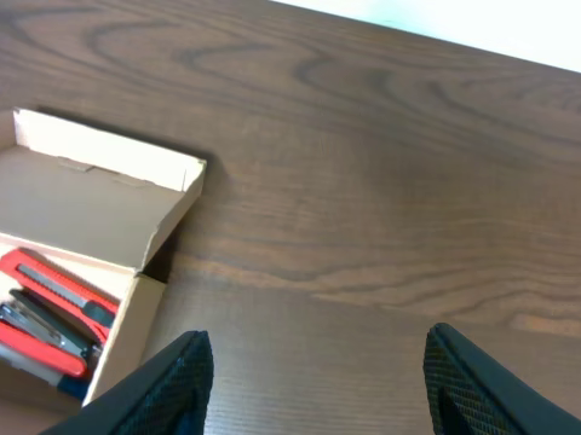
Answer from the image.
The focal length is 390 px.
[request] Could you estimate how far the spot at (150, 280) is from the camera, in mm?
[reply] 353 mm
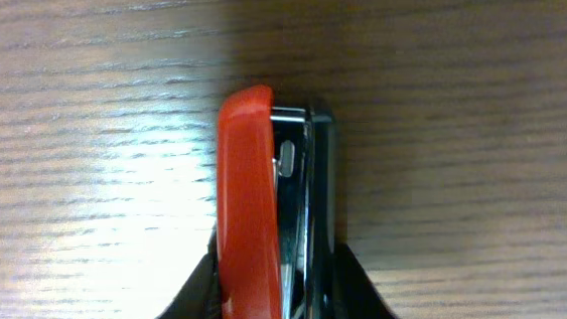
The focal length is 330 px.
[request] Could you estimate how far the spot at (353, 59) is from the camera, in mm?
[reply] 75 mm
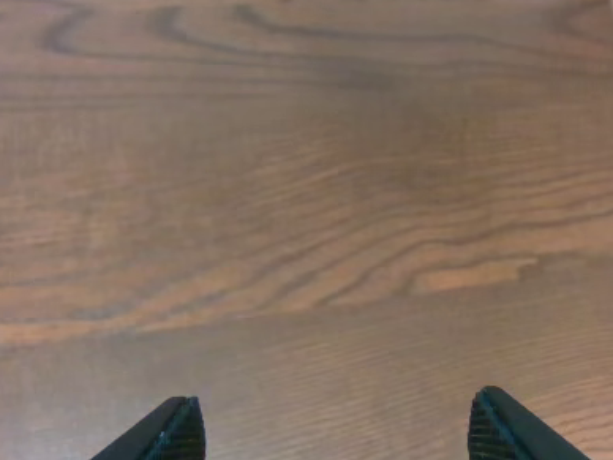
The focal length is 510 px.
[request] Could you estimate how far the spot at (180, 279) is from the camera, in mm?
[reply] 412 mm
